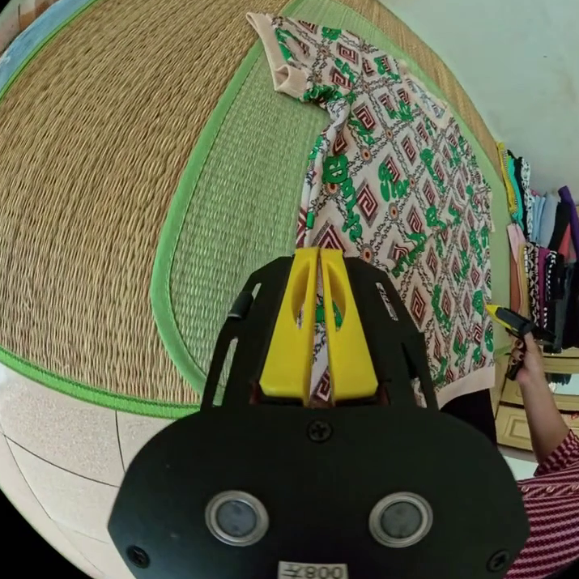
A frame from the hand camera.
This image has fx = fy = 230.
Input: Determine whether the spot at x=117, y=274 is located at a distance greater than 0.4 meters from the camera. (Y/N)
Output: N.
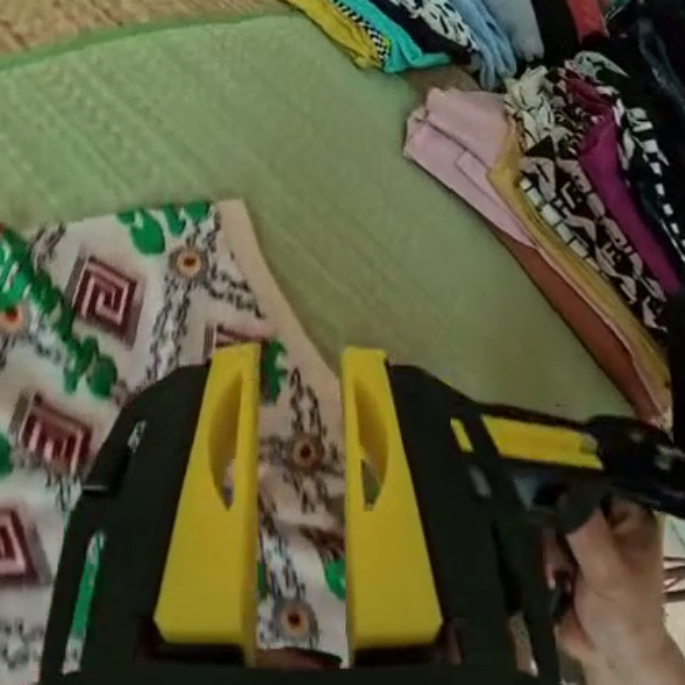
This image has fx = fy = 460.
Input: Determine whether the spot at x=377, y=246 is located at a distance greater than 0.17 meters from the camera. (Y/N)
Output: Y.
